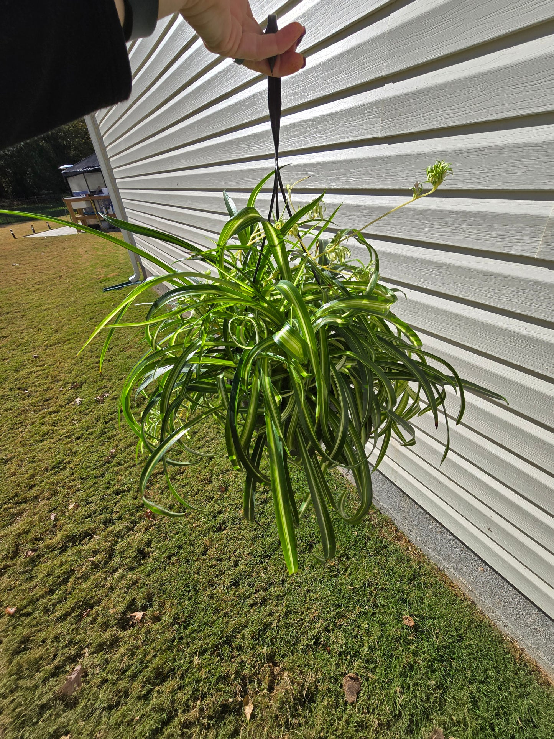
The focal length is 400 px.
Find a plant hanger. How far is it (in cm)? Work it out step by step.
Pixel: (275, 135)
Endpoints: (253, 279), (275, 15)
Span in pixels = sqrt((275 - 253)^2 + (279 - 15)^2) = 265 px
Actual span: about 30.0 cm
Depth = focal length * actual span / span in pixels = 400 * 30.0 / 265 = 45.3 cm
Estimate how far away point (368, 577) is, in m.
0.673
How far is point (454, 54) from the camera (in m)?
0.446
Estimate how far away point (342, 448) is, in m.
0.385
